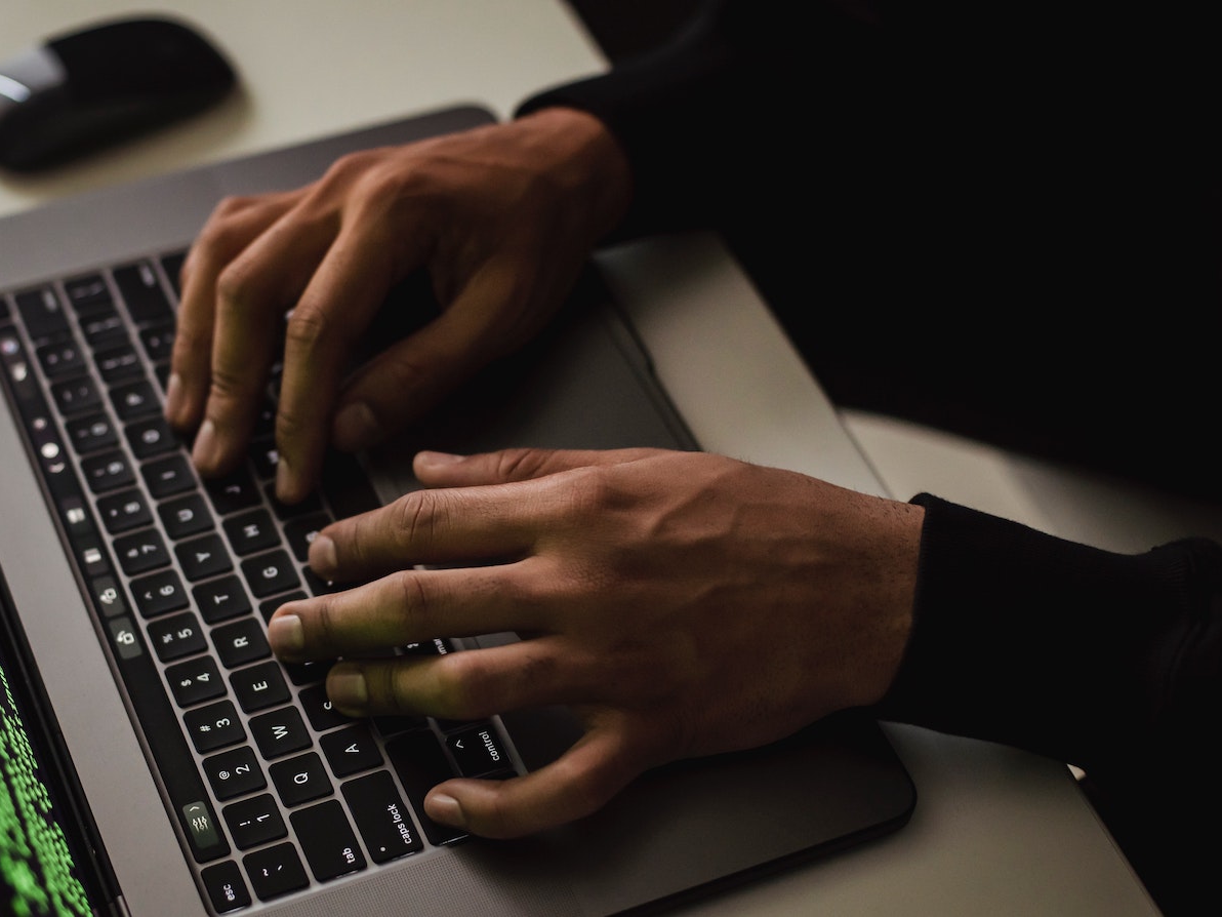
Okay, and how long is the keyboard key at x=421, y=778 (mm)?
37
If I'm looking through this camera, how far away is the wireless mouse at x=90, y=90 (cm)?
68.5
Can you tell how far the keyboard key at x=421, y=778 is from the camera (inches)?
21.0
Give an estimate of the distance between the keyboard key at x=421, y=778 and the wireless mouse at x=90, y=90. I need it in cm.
32.7
